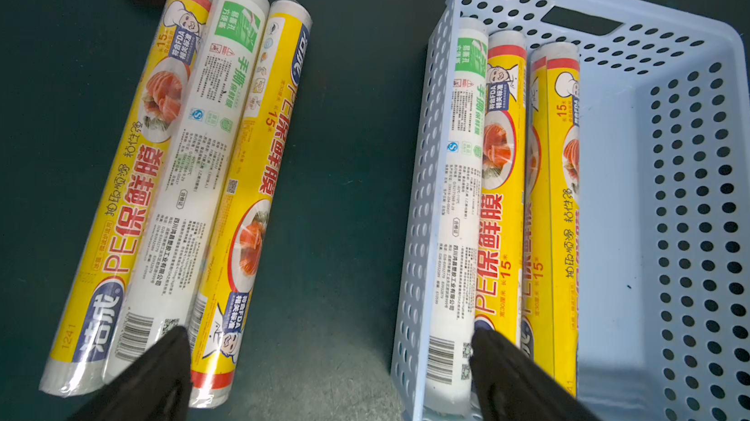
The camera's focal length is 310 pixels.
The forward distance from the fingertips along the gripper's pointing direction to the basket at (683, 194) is one hundred seventy-five millimetres.
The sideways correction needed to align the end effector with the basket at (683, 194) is three hundred thirteen millimetres right.
